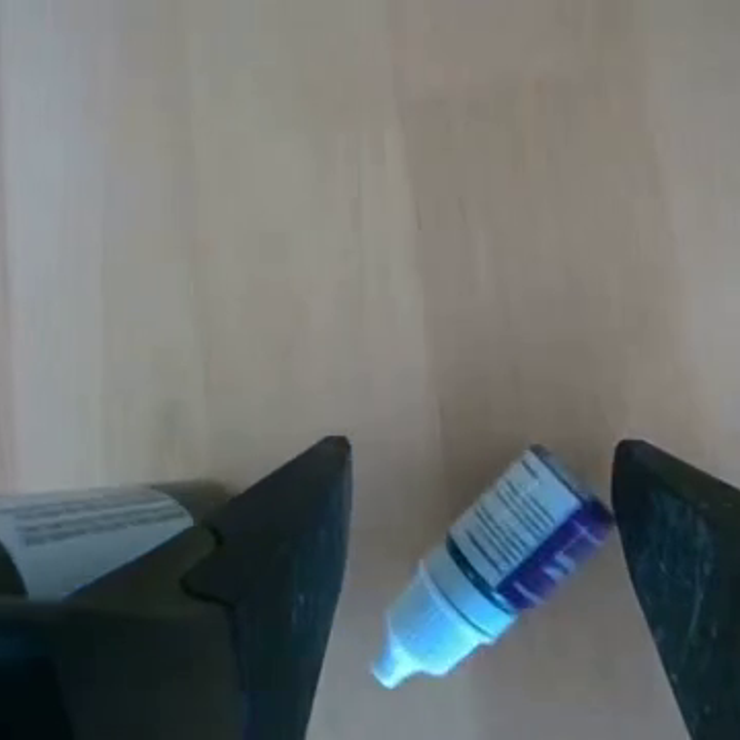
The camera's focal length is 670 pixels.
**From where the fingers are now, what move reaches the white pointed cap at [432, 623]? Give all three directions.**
0.4 in left / 0.6 in down / 0.6 in back

